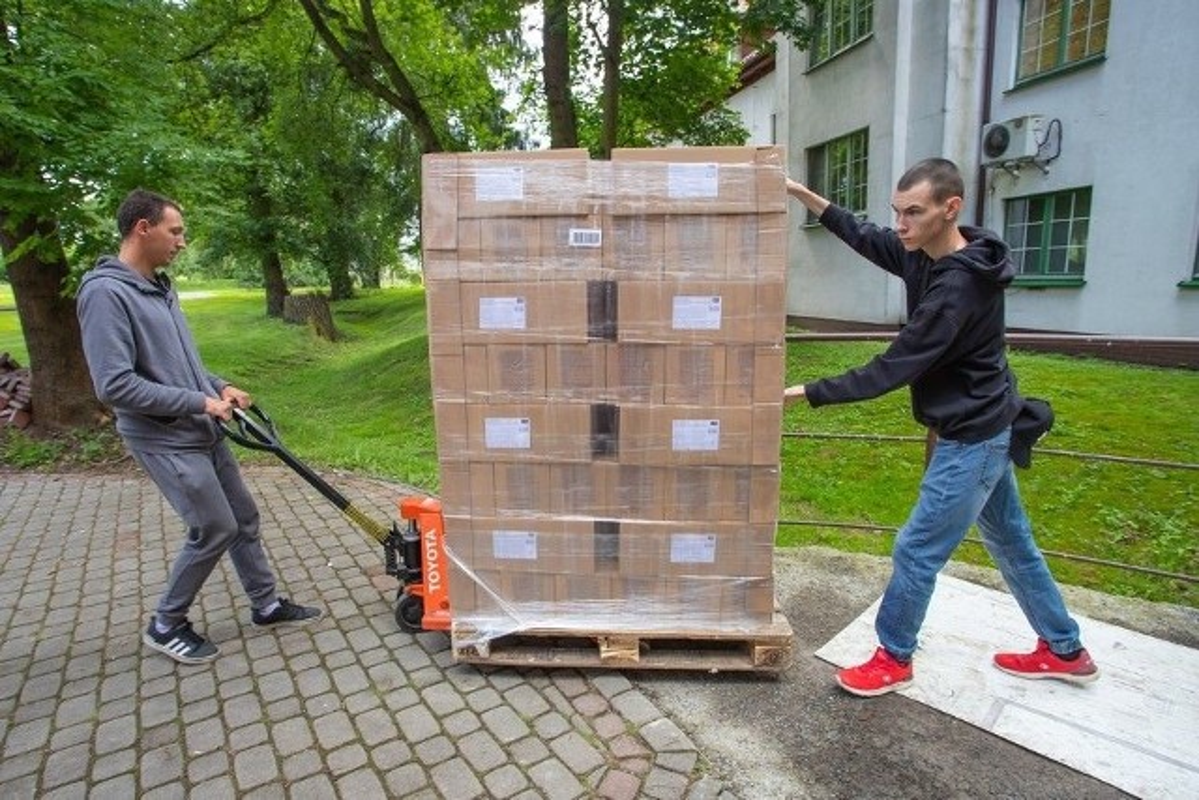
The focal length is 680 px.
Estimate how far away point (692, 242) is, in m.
2.719
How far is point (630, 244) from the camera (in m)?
2.732
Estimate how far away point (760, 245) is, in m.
2.697
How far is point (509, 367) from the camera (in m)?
2.865
